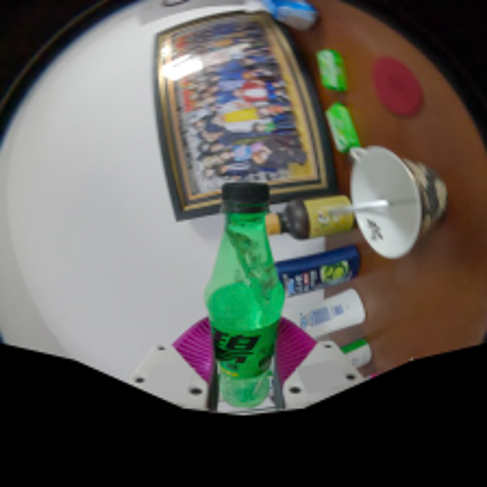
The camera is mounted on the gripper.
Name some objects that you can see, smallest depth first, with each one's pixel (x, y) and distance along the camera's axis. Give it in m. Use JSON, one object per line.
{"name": "green snack packet", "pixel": [340, 120], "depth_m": 0.233}
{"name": "green and white container", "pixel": [357, 353], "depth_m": 0.279}
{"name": "brown glass bottle", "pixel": [301, 218], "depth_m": 0.301}
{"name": "blue canister", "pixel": [314, 272], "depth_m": 0.318}
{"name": "white bottle", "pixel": [320, 318], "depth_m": 0.321}

